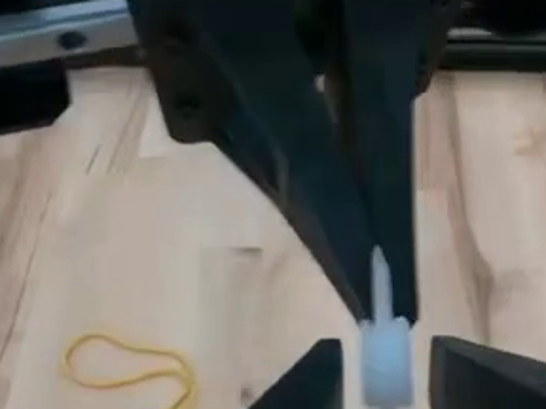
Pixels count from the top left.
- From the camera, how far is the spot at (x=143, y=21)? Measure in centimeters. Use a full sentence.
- The distance between the lens and the spot at (x=143, y=21) is 12.4 cm.
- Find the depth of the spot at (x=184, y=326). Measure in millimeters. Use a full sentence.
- The distance between the lens and the spot at (x=184, y=326) is 358 mm.
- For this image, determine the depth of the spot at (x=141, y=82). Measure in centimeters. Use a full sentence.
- The distance from the camera to the spot at (x=141, y=82) is 49.2 cm.
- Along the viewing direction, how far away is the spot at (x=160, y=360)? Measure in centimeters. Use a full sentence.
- The distance from the camera to the spot at (x=160, y=360) is 34.6 cm.
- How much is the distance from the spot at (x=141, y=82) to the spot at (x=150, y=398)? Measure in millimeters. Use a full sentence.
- The actual distance between the spot at (x=141, y=82) and the spot at (x=150, y=398) is close to 258 mm.
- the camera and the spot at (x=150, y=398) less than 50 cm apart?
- Yes.
